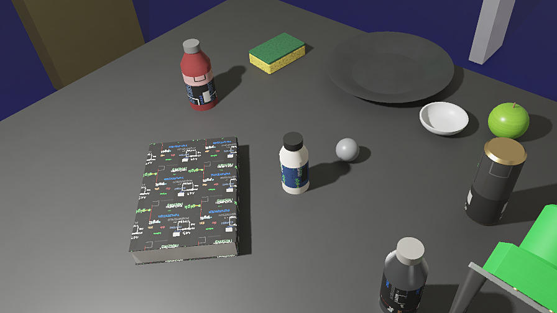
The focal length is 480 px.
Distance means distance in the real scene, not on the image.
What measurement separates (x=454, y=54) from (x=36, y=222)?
2.12 m

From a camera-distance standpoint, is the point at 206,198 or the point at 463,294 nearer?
the point at 463,294

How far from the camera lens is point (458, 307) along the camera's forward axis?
45.5 cm

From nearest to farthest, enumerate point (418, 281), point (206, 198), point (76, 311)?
point (418, 281) < point (76, 311) < point (206, 198)

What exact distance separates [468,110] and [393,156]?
193 mm

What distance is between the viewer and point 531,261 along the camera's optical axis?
0.43m

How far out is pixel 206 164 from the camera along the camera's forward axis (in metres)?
0.79

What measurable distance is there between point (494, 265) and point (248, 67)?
2.344ft

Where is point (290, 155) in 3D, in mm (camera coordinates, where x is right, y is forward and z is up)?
(17, 719, 1)

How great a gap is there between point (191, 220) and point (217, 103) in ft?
1.06

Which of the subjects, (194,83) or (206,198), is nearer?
(206,198)

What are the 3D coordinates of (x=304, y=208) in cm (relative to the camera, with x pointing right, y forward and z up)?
(4.1, 74.9, -8.3)

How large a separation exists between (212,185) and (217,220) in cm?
7.2

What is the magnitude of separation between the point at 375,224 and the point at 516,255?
0.29 metres

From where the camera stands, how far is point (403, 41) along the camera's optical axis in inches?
41.07

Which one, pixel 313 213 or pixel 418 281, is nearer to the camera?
pixel 418 281

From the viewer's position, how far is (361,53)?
1.04 m

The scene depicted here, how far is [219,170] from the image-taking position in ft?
2.54

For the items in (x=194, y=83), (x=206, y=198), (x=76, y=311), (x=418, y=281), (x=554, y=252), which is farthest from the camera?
(x=194, y=83)

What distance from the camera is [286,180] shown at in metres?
0.76

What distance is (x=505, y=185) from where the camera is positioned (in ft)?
2.10

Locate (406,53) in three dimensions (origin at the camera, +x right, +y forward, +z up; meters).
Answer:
(0.277, 1.026, 0.222)

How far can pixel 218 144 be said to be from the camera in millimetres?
818
